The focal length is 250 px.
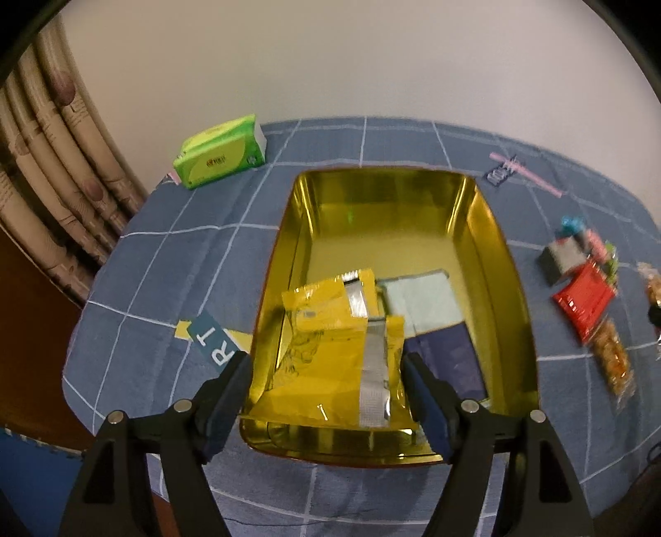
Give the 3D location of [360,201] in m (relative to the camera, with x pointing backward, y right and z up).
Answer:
(-0.260, 0.036, 0.089)

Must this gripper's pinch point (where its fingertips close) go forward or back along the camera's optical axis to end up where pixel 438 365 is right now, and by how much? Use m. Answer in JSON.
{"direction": "forward", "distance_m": 0.022}

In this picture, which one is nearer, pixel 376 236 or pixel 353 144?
pixel 376 236

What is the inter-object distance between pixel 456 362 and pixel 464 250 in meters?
0.119

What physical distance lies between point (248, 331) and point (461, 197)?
246 millimetres

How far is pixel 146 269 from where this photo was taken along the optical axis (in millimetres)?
267

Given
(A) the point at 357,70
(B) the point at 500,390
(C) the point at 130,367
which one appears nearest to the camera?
(B) the point at 500,390

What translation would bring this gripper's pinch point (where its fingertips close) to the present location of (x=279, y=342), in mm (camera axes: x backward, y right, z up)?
(-49, -33, -7)

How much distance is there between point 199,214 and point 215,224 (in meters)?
0.045

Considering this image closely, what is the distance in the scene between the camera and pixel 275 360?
17.0 centimetres

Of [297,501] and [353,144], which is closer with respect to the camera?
[297,501]

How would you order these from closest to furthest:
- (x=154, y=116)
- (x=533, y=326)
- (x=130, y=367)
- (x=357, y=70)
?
(x=533, y=326), (x=130, y=367), (x=357, y=70), (x=154, y=116)

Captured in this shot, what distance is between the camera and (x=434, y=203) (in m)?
0.248

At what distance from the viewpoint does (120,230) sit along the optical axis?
24.19 inches

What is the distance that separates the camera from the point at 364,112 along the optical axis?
0.397 m

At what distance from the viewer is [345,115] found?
0.409 metres

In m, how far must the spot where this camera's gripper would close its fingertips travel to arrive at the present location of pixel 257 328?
0.047

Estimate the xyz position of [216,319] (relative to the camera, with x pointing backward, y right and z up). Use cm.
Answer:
(-21.2, -9.8, -3.1)

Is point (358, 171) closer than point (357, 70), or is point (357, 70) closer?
point (358, 171)

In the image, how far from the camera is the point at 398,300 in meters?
0.182

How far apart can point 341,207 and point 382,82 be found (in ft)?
0.986

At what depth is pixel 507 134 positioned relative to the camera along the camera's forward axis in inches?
13.36

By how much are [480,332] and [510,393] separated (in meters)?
0.058

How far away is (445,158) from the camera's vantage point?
0.304m

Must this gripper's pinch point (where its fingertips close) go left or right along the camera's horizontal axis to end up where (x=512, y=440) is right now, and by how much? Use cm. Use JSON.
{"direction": "right", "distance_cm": 6.0}

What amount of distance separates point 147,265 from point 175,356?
0.492ft

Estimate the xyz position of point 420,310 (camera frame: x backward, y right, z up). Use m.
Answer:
(-0.175, 0.068, -0.018)
